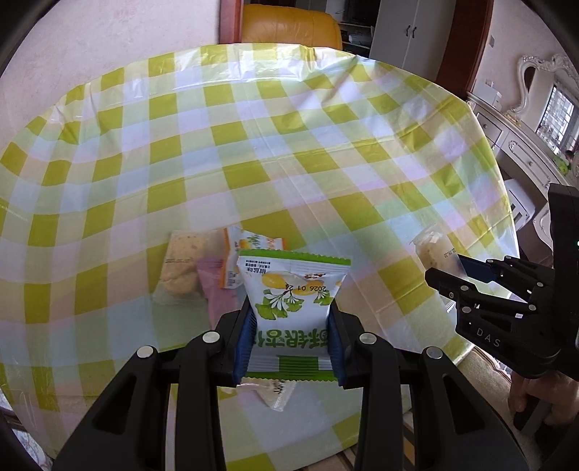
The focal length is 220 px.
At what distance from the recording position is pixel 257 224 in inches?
9.61

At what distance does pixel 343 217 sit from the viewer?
10.36 inches

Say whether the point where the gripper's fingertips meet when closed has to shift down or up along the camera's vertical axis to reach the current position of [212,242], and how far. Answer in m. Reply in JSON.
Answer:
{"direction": "up", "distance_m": 0.034}

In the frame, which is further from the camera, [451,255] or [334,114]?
[334,114]

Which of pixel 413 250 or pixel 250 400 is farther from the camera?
pixel 413 250

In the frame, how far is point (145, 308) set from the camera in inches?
6.79

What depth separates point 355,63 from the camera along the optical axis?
0.404 metres

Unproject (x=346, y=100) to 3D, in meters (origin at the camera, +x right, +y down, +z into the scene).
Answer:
(0.120, -0.300, 0.399)

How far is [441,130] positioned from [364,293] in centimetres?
36.2

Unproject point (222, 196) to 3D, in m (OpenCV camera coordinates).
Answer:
(-0.084, -0.055, 0.265)

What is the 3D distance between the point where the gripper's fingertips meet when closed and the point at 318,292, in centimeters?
4.0

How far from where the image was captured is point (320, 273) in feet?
0.302

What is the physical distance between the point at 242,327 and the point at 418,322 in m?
0.189

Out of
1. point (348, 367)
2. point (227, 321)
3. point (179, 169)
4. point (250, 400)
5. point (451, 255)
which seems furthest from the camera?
point (179, 169)

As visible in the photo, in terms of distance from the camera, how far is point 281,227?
9.64 inches

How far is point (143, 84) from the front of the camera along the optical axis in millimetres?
286

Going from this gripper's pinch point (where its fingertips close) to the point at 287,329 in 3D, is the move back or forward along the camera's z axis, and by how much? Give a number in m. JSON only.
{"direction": "back", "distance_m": 0.033}

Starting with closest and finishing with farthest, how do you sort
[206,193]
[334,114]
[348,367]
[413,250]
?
1. [348,367]
2. [413,250]
3. [206,193]
4. [334,114]

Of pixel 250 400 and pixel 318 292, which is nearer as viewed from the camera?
pixel 318 292

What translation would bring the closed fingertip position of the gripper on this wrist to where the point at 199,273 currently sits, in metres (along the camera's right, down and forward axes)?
(-0.081, -0.006, 0.056)

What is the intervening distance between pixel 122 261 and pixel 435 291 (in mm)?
356

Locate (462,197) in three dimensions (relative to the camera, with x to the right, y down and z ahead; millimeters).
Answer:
(313, -80, 313)

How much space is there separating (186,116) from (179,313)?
0.346 meters

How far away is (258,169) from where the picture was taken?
304 millimetres

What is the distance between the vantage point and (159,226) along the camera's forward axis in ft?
0.752

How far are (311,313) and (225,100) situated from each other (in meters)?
0.424

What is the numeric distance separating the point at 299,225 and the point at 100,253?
0.813 ft
